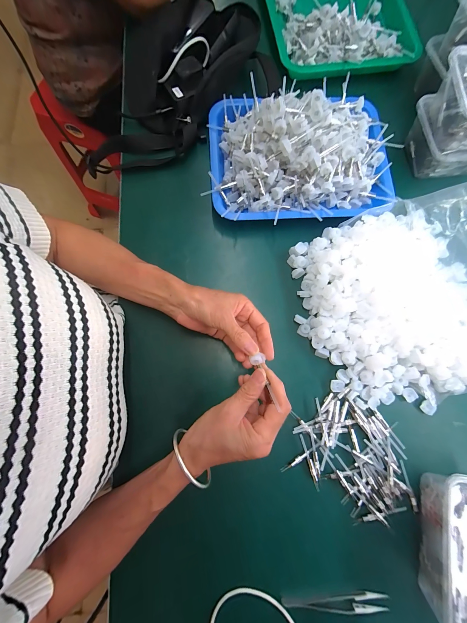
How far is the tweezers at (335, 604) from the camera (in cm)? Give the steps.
Edge pixels: (282, 604), (389, 598)
Physical size parallel to the image plane ≈ 12.7 cm
Size in pixels = sqrt((389 - 282)^2 + (604 - 598)^2) = 107 px
Focal length ≈ 250 px
Depth = focal length * physical size / size in pixels = 250 * 12.7 / 107 = 29.7 cm
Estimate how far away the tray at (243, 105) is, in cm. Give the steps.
Edge pixels: (209, 161), (388, 161)
Physical size parallel to the image plane ≈ 26.4 cm
Size in pixels = 388 - 209 = 179 px
Depth = focal length * physical size / size in pixels = 250 * 26.4 / 179 = 36.9 cm
